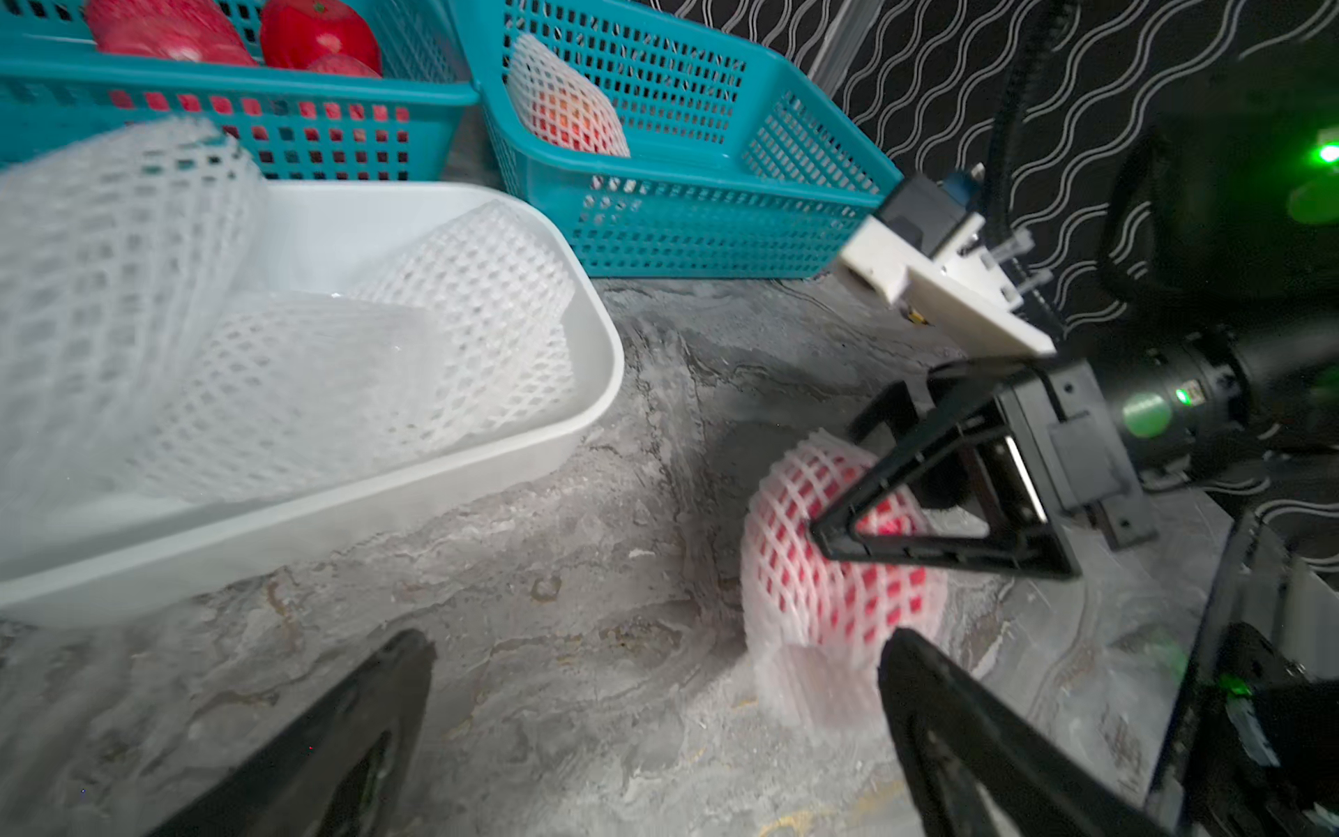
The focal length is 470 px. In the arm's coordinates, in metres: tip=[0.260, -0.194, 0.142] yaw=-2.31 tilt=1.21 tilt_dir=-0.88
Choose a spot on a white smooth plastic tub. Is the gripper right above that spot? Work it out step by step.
White smooth plastic tub: pixel (118, 556)
Spot straight below the gripper: (551, 746)
Error right in the image: about -0.132 m
Error up in the image: about 0.028 m
Image right, in the arm's axes = (cos(yaw), sin(yaw)) = (cos(-2.31), sin(-2.31)) = (-0.674, -0.739)
Image up, in the arm's axes = (-sin(yaw), cos(yaw)) = (0.739, -0.674)
Move = error right * image right + error up * image up = -0.132 * (-0.674, -0.739) + 0.028 * (0.739, -0.674) = (0.110, 0.079) m
Target = tip + move = (0.260, -0.194) + (0.110, 0.079) = (0.370, -0.115) m
Distance to move = sqrt(0.110^2 + 0.079^2) = 0.135 m
Lined up (within 0.02 m)? 0.135 >= 0.02, so no
